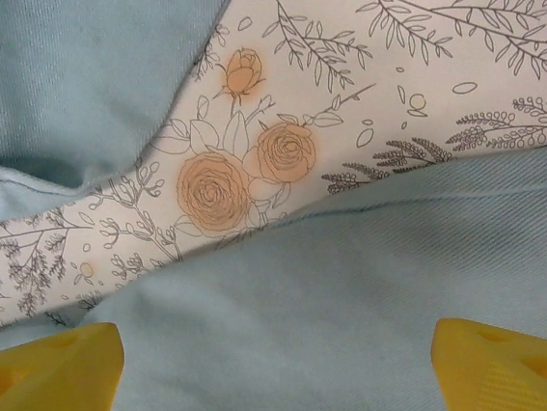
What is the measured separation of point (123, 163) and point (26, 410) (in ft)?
0.475

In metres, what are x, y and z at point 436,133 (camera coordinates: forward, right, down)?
(0.141, 0.062, -0.027)

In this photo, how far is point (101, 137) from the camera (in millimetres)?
192

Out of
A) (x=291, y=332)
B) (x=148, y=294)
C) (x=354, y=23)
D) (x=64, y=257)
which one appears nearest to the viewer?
(x=354, y=23)

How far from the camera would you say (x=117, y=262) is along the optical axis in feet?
0.679

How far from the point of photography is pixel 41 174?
198 millimetres

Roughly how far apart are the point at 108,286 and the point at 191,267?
6.3cm

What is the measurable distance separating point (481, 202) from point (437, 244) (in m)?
0.023

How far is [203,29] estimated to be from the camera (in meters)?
0.164

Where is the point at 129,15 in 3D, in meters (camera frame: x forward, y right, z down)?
(0.175, -0.068, -0.090)

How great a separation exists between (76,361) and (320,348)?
113 millimetres

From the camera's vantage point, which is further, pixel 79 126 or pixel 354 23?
pixel 79 126

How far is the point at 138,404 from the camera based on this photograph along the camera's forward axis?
196 mm

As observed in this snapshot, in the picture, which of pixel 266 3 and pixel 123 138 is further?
pixel 123 138

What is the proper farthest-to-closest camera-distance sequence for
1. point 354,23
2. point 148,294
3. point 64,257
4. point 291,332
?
point 64,257, point 148,294, point 291,332, point 354,23

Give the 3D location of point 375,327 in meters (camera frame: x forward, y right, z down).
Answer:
(0.157, 0.042, 0.051)

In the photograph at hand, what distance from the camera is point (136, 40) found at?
0.176m

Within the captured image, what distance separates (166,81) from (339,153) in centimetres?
8.7

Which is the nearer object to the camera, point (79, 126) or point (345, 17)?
point (345, 17)

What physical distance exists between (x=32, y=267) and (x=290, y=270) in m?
0.170

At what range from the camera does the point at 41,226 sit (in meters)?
0.221

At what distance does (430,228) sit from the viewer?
14.7cm

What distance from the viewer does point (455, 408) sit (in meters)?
0.086
